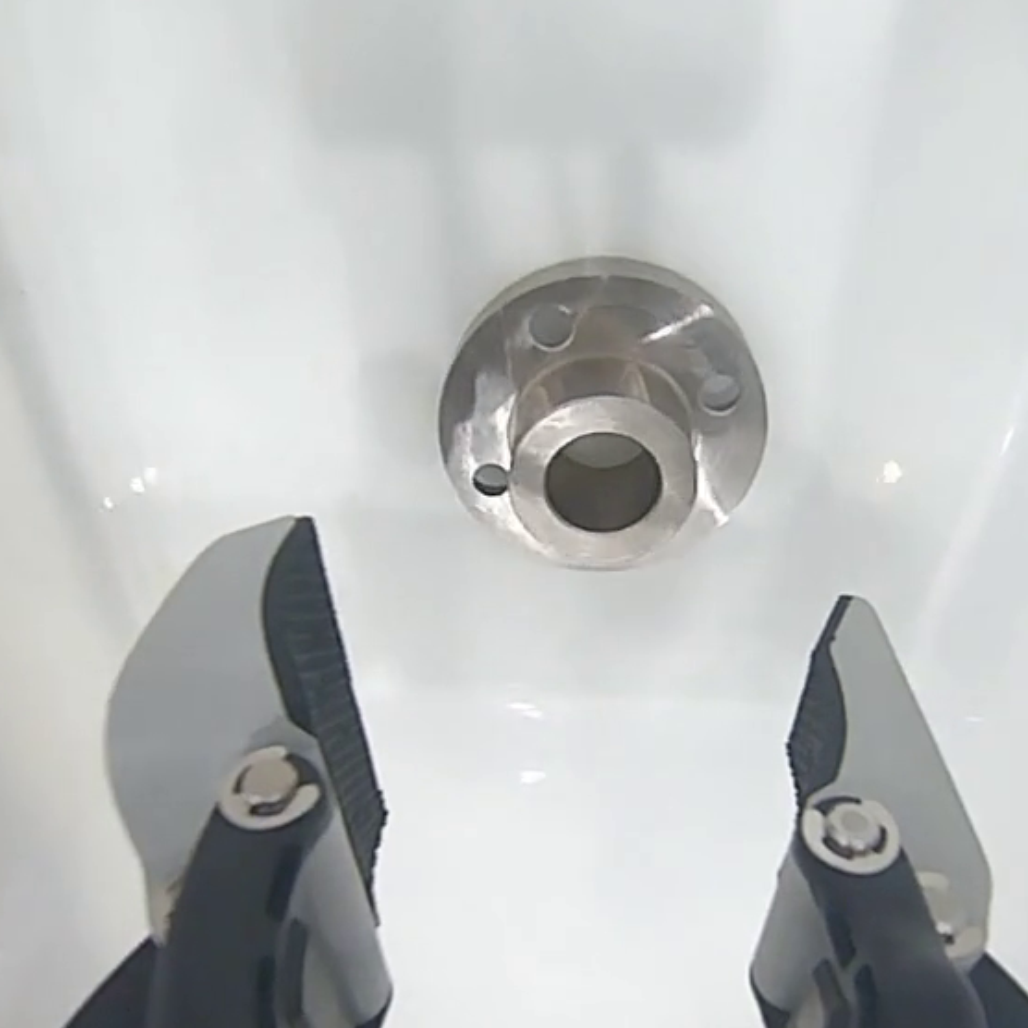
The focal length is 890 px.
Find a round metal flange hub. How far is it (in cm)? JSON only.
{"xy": [599, 400], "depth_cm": 13.0}
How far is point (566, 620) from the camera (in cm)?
18.7
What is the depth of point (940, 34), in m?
0.12
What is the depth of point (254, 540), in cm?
11.8
